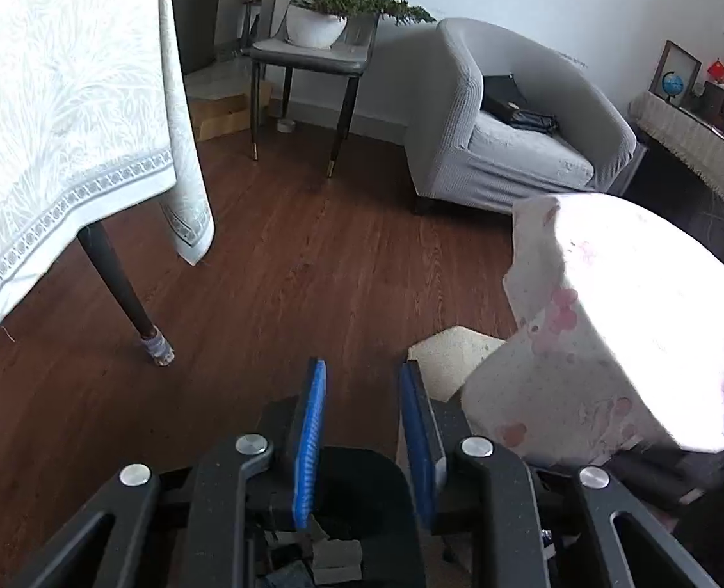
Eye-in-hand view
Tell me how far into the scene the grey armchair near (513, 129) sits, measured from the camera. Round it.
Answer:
That's 113 centimeters.
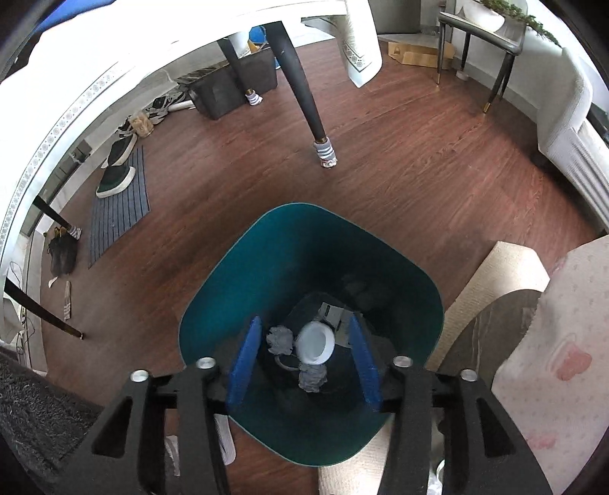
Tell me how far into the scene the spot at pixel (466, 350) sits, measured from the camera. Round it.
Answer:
That's 29 centimeters.
